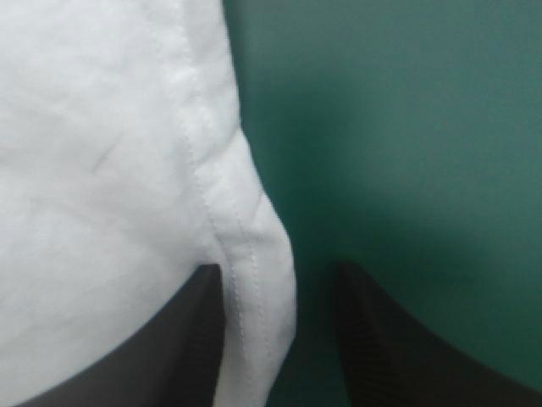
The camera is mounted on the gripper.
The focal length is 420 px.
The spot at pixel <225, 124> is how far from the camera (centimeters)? Estimated at 10.2 centimeters.
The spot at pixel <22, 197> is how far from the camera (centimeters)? Estimated at 10.7 centimeters.
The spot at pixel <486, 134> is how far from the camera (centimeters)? Estimated at 10.0 centimeters.
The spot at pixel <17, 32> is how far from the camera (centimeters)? Estimated at 10.2 centimeters.
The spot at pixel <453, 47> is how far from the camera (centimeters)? Estimated at 9.7 centimeters.
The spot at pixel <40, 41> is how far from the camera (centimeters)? Estimated at 10.3 centimeters.
